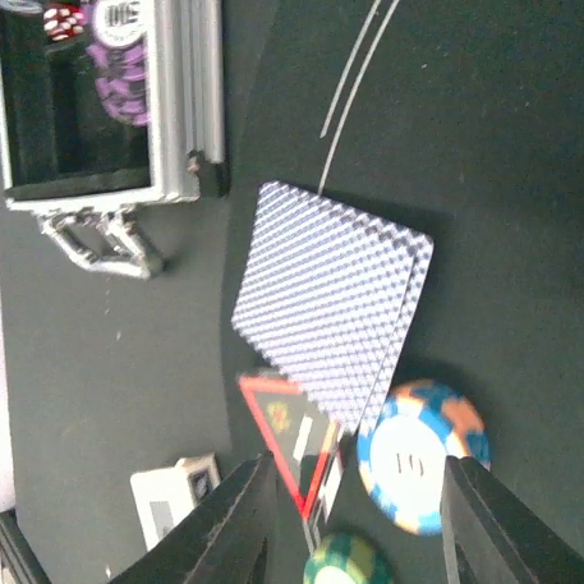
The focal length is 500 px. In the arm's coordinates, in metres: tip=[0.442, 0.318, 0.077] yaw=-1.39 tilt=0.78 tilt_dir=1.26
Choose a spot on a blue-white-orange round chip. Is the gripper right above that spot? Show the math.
Blue-white-orange round chip: at (428, 422)
Going straight down, the gripper lands at: (500, 407)
Gap right in the picture ≈ -0.015 m
Gap up in the picture ≈ -0.004 m
Picture right, in the arm's axes = (cos(yaw), sin(yaw)) = (cos(-1.39), sin(-1.39)) = (0.180, -0.984)
Picture up, in the arm's axes = (-sin(yaw), cos(yaw)) = (0.984, 0.180)
Move = gap right × picture right + gap up × picture up = -0.015 × (0.180, -0.984) + (-0.004) × (0.984, 0.180) = (-0.007, 0.014) m
Goal = tip + move = (0.442, 0.318) + (-0.007, 0.014) = (0.435, 0.332) m
Length of the move = √((-0.007)² + 0.014²) = 0.016 m
Lined up (within 0.02 m)? 0.016 < 0.02, so yes
